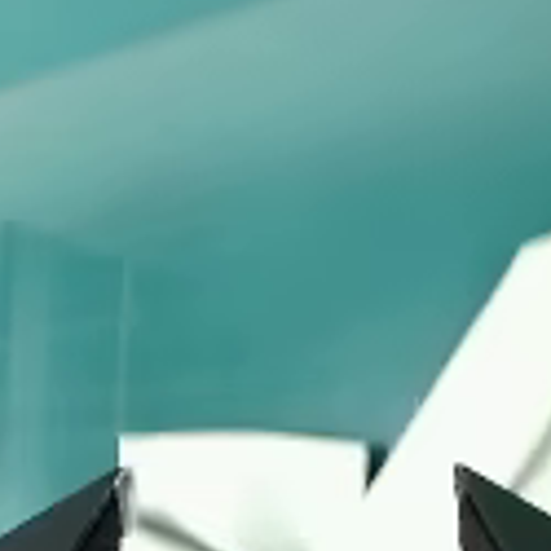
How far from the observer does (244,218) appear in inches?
23.87

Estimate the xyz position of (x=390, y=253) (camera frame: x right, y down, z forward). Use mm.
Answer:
(62, -12, 553)

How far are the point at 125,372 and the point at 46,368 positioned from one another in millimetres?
67

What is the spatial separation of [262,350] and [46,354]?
0.544ft

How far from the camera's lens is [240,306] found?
1.941 ft

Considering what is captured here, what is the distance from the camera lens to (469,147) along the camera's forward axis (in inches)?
21.50

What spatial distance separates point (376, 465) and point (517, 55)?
0.228 metres

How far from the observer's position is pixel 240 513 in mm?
546

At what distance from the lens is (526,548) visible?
0.137 metres

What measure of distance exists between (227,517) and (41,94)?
34.6cm

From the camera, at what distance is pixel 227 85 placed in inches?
25.24

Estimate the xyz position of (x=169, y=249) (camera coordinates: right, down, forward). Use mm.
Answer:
(-66, -16, 628)

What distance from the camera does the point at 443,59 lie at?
1.866 feet

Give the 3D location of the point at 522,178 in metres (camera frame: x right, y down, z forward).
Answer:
(0.126, -0.049, 0.527)

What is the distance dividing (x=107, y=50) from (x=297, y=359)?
274mm

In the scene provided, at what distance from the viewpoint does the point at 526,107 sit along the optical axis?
0.536 metres

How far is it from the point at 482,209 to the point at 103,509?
41.5 centimetres

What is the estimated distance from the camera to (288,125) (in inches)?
23.93
